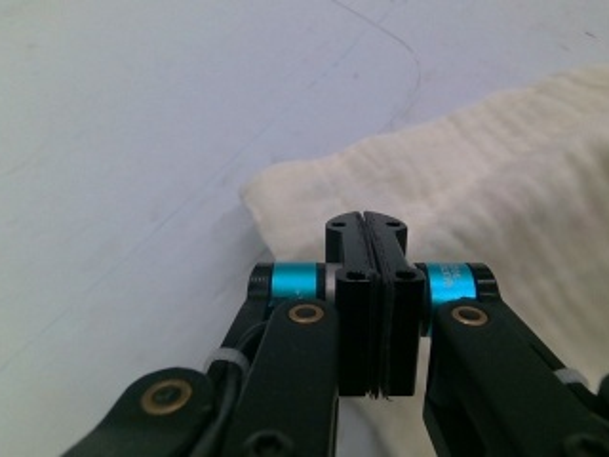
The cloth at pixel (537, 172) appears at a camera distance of 0.11 m.
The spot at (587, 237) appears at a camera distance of 0.11 m.
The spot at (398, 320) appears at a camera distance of 0.08 m.
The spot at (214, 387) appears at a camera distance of 0.06 m.
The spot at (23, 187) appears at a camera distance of 0.16 m.
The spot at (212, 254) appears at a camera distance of 0.14 m.
